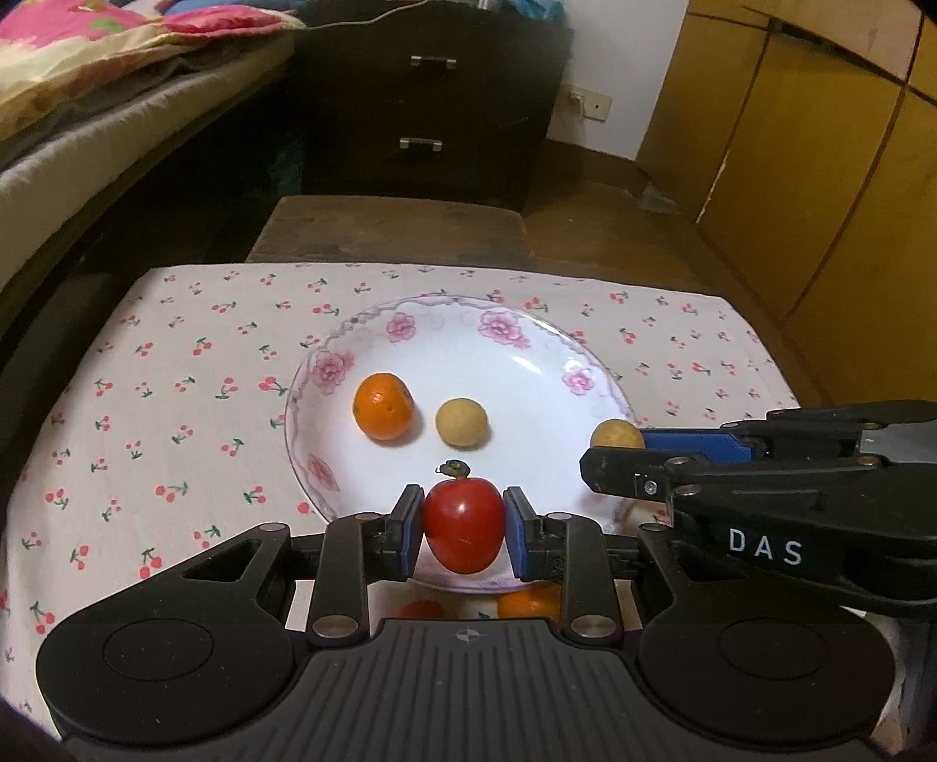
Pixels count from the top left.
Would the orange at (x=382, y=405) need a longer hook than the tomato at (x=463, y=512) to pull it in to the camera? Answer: Yes.
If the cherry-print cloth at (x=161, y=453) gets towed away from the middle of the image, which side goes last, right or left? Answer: Right.
